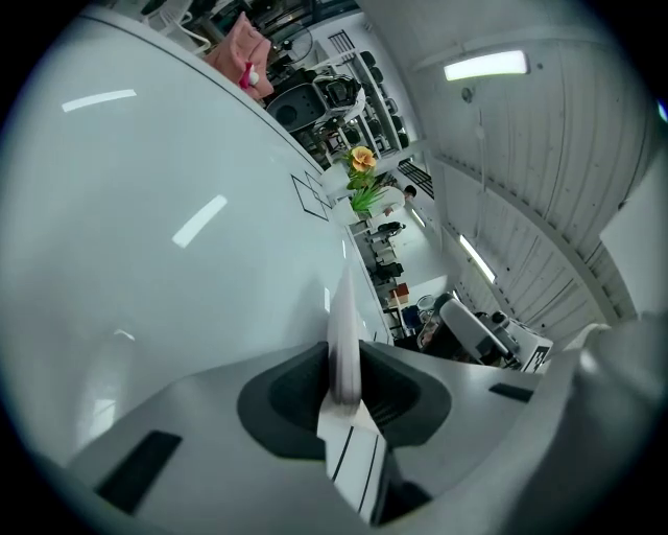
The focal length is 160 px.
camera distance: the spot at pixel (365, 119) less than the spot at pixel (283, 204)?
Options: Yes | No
No
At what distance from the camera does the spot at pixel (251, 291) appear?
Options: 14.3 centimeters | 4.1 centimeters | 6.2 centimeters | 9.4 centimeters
9.4 centimeters
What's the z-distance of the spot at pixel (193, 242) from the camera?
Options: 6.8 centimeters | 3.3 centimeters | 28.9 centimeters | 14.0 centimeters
6.8 centimeters
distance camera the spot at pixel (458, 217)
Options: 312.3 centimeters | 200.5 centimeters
312.3 centimeters
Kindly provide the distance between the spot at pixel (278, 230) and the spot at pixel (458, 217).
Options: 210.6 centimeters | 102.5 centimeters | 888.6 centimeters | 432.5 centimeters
432.5 centimeters
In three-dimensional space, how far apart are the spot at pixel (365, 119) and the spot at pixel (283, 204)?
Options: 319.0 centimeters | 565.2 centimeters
319.0 centimeters
